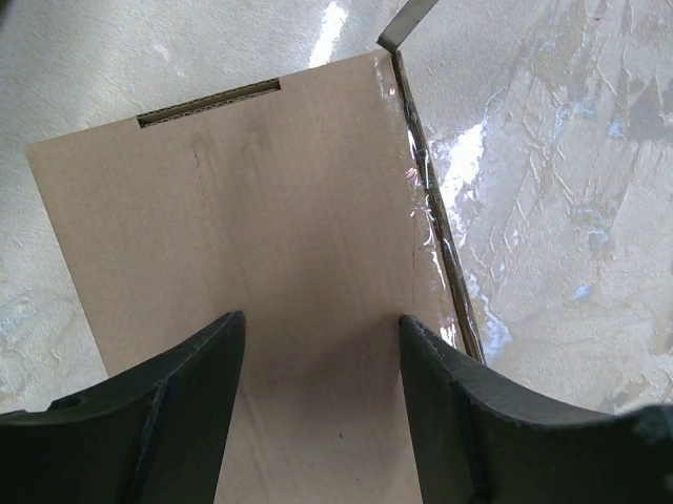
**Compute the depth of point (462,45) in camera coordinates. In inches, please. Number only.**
6.9

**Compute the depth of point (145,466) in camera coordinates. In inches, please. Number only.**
2.9

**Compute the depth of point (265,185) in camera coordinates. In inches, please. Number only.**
5.6

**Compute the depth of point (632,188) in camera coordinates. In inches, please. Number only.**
7.4

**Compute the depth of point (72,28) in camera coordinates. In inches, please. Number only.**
6.4

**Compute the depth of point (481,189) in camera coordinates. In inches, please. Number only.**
7.2

